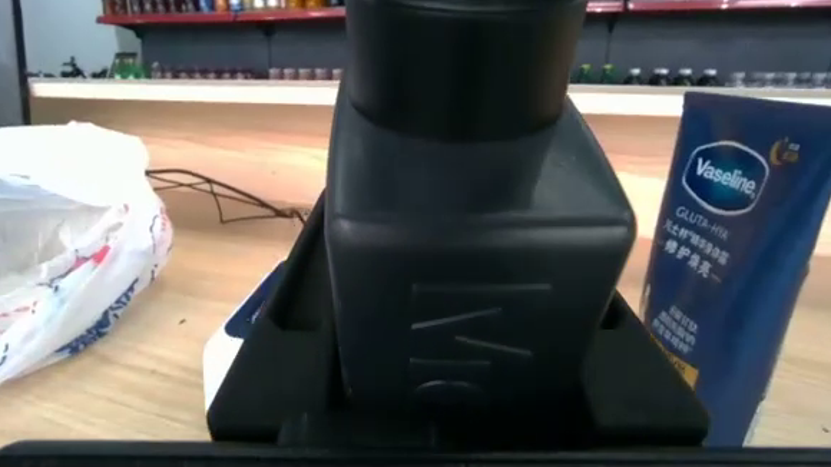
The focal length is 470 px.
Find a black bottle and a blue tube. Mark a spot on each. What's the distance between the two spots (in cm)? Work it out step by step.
Black bottle: at (463, 224), depth ≈ 5.6 cm
Blue tube: at (742, 238), depth ≈ 19.7 cm
Gap in the image plane ≈ 14.3 cm
Depth gap = 19.7 − 5.6 = 14.1 cm
Total distance = √(gap in the image plane² + depth gap²) = √(14.3² + 14.1²) = 20.1 cm
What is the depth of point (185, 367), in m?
0.336
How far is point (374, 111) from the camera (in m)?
0.066
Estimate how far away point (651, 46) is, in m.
1.772
